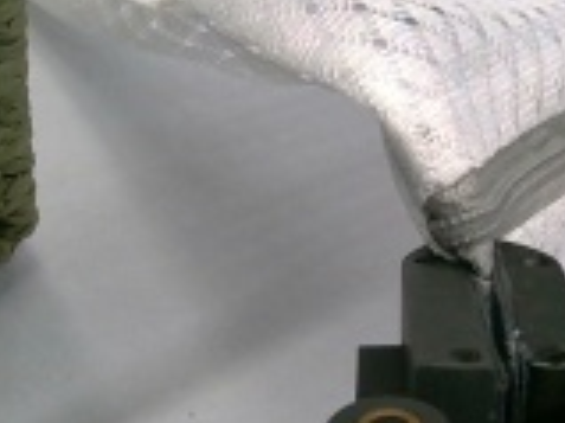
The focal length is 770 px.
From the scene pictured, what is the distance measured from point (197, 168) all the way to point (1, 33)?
64 mm

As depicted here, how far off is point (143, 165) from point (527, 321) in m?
0.103

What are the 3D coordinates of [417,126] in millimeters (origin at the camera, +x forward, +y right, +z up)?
(106, 19, 12)

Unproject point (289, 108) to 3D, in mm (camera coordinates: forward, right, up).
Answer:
(190, 2, 24)

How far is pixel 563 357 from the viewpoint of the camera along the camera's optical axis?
7.7 centimetres

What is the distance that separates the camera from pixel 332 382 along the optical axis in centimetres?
14.2

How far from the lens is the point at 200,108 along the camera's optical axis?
7.21 inches

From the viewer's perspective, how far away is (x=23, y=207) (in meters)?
0.135

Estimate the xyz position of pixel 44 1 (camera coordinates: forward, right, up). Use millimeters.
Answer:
(186, -51, 46)

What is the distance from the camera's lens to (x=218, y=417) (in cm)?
13.2

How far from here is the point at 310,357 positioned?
0.473 feet

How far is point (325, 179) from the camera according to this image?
0.578 ft

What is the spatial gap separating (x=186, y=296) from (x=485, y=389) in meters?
0.080

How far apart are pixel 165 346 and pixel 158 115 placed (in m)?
0.059

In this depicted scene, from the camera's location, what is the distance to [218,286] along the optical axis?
151mm

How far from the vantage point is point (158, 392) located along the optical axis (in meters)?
0.133
